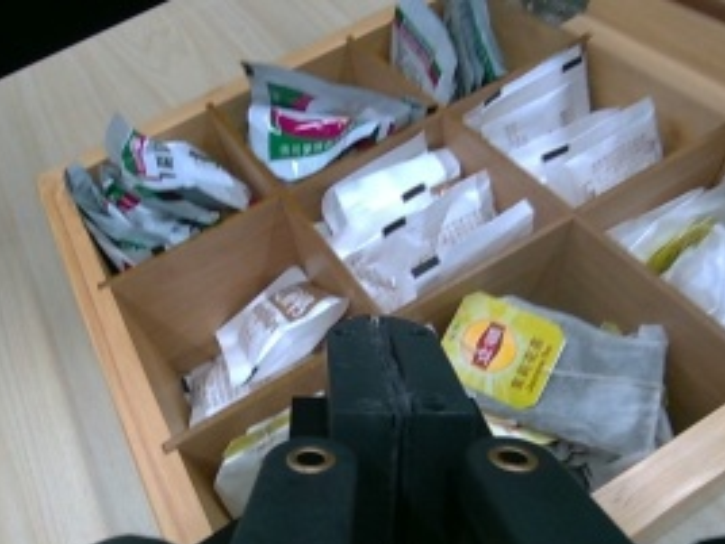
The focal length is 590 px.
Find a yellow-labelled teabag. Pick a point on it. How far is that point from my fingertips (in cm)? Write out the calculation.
Where the fingertips would meet: pixel (370, 358), depth ≈ 11.2 cm
Yellow-labelled teabag: pixel (542, 366), depth ≈ 17.0 cm
Forward = object depth - fingertip depth = 17.0 - 11.2 = 5.8 cm
Right of the fingertips ≈ 5.4 cm
Down from the fingertips ≈ 0.6 cm
Straight-line distance = √(forward² + right² + down²) = √(5.8² + 5.4² + 0.6²) = 7.9 cm
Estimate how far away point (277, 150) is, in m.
0.246
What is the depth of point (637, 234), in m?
0.189
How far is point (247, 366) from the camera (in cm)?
19.5
